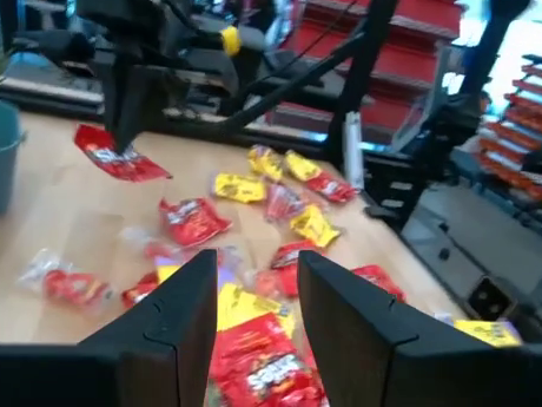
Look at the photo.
**Question:** If a reach ended at the yellow packet at (310, 223) instead of the red packet at (192, 222), which way must the arm go to fix it, right or left?
**Answer:** Left.

**Question:** Would pushing the yellow packet at (310, 223) to the right, as seen from the camera, move it toward the red packet at (192, 222)?
**Answer:** No.

